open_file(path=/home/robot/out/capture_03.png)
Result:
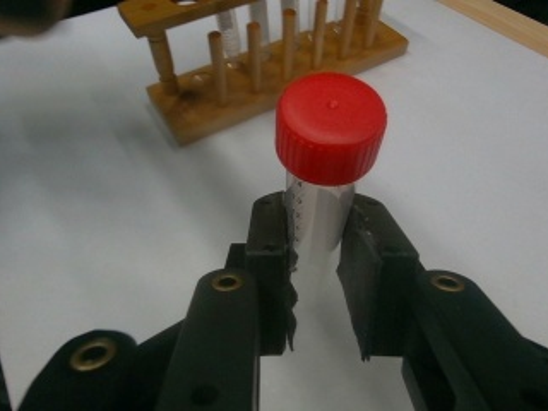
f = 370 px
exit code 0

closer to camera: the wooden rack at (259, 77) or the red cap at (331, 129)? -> red cap
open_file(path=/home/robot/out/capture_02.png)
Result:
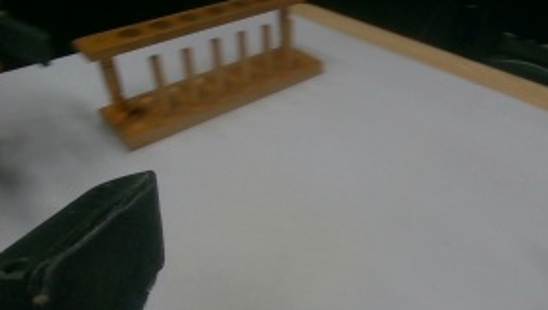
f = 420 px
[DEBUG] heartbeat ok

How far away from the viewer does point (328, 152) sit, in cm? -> 38.1
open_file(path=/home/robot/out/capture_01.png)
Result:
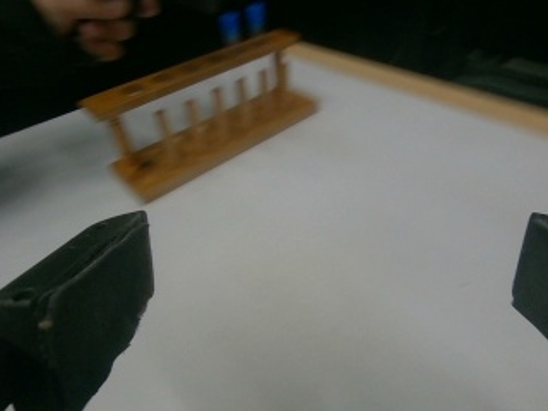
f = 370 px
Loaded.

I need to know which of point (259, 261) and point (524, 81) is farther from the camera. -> point (524, 81)
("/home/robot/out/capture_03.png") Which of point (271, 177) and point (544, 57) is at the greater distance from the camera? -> point (544, 57)
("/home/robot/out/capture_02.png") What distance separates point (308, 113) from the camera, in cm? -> 43.5
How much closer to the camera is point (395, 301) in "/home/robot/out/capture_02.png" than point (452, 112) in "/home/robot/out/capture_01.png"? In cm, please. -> 18.6
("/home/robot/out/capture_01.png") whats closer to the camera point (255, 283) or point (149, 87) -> point (255, 283)
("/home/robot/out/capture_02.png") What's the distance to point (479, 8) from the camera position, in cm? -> 157.4
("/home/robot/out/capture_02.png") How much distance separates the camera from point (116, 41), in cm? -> 38.1
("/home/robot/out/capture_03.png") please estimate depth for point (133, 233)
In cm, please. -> 24.6
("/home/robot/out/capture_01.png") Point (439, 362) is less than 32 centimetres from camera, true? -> Yes
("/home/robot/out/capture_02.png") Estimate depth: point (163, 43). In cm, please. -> 58.2
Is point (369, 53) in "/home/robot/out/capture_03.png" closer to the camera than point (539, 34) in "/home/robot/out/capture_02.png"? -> Yes
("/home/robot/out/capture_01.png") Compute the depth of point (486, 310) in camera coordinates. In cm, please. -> 24.3
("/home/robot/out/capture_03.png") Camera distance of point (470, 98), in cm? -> 32.4
